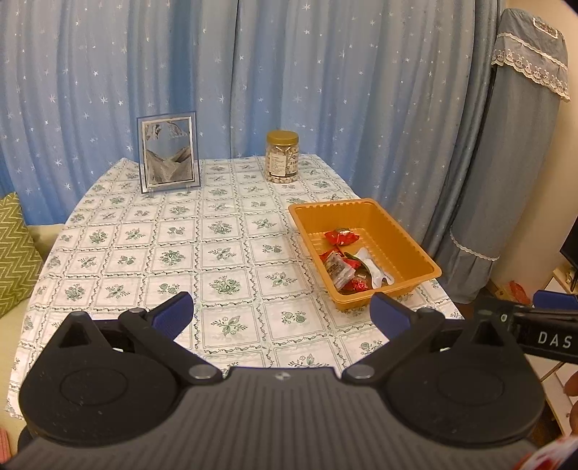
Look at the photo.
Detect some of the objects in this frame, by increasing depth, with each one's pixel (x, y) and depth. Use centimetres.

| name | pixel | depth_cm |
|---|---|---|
| red snack packet | [356, 284] | 43.6 |
| orange plastic basket | [392, 249] | 52.4 |
| red snack packet | [341, 236] | 54.9 |
| glass photo frame | [168, 159] | 68.2 |
| clear plastic jar | [282, 151] | 74.4 |
| blue star curtain | [391, 94] | 93.2 |

